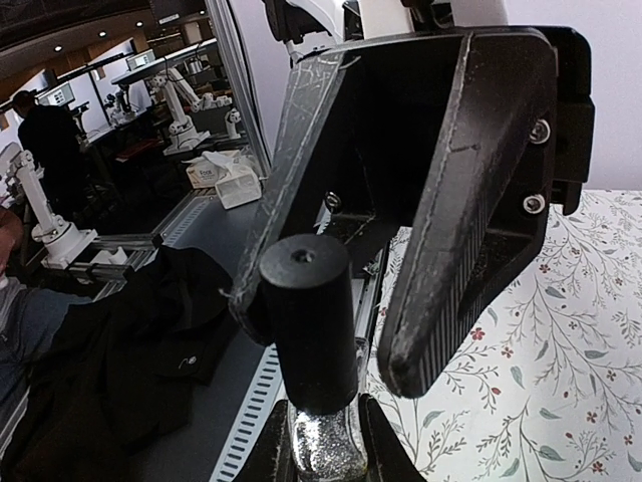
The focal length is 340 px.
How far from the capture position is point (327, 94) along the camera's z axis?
0.087 metres

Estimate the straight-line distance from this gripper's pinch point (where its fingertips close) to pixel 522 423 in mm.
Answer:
310

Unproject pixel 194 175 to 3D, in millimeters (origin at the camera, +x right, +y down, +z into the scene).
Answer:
(-364, -181, 915)

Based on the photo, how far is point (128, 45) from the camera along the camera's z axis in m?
3.301

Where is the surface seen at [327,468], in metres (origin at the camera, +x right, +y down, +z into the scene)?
(0.001, 0.048, 0.061)

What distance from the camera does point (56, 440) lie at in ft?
0.801

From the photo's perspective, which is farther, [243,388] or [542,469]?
[243,388]

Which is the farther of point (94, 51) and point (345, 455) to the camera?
point (94, 51)

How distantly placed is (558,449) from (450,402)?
133mm

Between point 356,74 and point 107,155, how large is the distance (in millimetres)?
3725

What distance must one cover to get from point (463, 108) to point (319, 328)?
0.052 metres

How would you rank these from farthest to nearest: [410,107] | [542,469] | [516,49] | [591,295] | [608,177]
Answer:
[608,177]
[591,295]
[542,469]
[410,107]
[516,49]

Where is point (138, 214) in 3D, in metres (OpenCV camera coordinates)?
(-1.728, -0.232, 2.905)

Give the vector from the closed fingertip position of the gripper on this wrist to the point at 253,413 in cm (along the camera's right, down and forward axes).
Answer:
(-8.2, 15.2, 26.8)

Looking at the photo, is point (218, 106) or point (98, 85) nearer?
point (218, 106)

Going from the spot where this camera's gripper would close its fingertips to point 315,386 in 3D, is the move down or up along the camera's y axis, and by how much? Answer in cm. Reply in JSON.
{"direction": "up", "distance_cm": 2.3}

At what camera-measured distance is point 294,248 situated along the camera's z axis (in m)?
0.060

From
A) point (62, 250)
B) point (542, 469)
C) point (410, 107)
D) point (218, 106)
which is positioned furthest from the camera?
point (218, 106)

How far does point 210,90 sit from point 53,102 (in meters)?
2.554

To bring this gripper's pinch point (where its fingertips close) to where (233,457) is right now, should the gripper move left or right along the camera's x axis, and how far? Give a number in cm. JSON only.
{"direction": "left", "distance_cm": 10.0}

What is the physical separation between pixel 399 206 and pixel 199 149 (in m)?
1.245

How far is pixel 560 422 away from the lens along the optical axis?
261 millimetres

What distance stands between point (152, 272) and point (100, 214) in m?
3.088

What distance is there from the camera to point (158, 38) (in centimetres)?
402.6

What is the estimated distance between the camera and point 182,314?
0.507 metres

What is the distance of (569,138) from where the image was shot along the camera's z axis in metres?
0.089

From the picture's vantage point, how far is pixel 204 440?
339 millimetres
